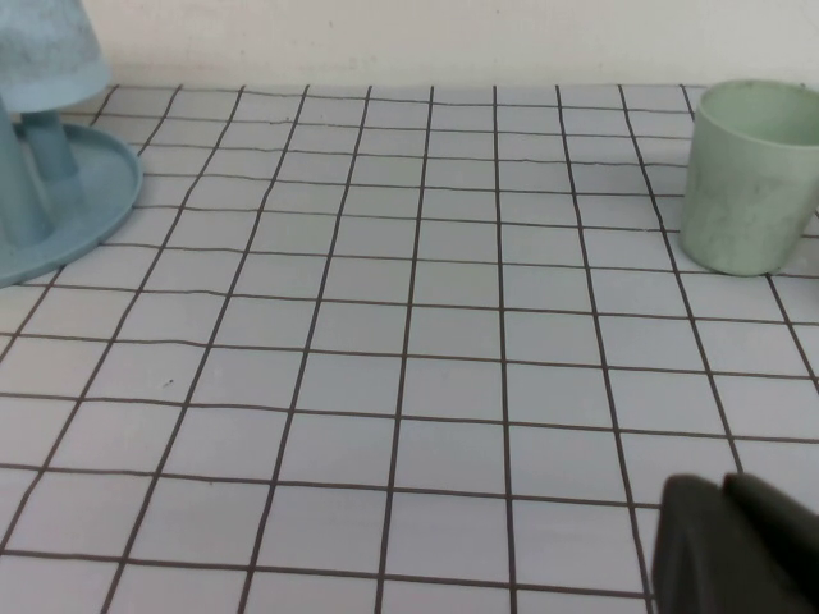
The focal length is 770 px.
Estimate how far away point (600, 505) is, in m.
0.288
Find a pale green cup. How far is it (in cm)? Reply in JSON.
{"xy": [749, 174], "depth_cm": 35.1}
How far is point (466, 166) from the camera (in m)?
0.464
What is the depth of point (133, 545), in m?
0.271
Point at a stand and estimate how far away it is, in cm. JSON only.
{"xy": [92, 192], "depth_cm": 42.3}
